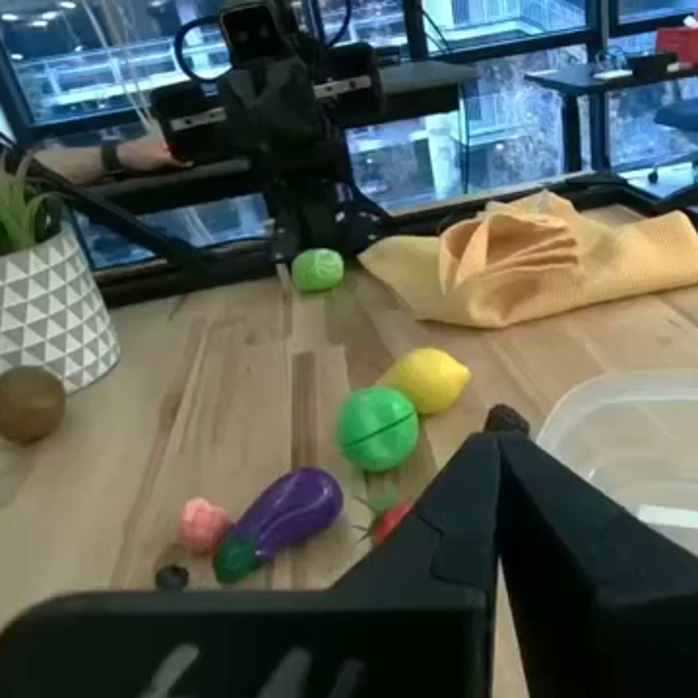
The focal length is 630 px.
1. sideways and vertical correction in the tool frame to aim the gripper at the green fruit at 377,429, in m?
To center the green fruit at 377,429 on the tool axis, the gripper moves 0.048m to the left and 0.110m down.
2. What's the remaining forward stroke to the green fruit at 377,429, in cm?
The approach-axis offset between the TCP and the green fruit at 377,429 is 22.3cm.
